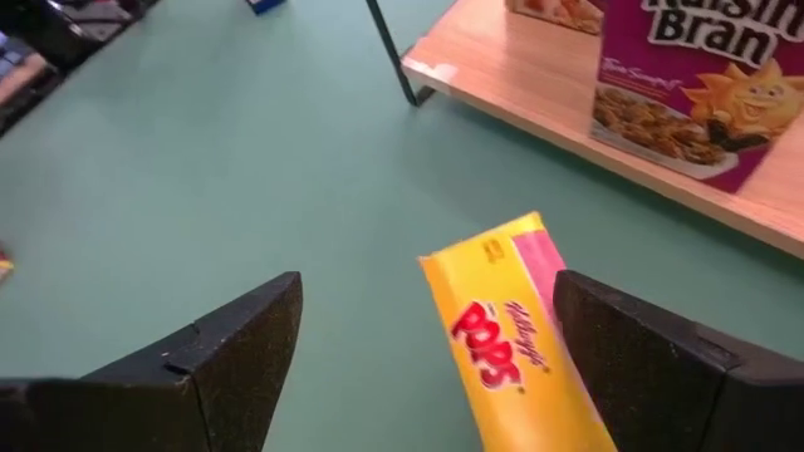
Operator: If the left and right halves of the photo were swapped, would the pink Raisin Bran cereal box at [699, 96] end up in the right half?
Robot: no
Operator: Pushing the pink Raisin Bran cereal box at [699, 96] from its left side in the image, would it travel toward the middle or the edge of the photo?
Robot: the edge
